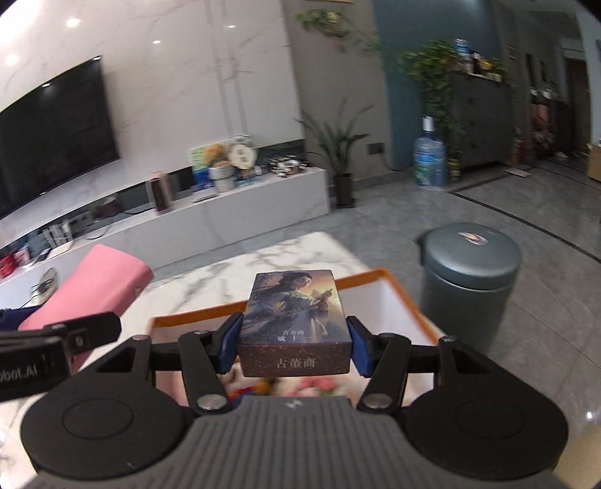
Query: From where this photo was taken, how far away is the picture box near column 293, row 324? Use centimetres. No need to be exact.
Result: 12 cm.
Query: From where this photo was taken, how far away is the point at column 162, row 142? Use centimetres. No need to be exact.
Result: 145 cm.
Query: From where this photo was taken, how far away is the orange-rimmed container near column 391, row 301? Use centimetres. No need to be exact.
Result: 31 cm.
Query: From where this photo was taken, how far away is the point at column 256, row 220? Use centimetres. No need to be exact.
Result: 161 cm.
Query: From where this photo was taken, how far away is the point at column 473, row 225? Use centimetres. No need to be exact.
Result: 59 cm.
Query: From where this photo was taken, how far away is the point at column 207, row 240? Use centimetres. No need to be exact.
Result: 155 cm.
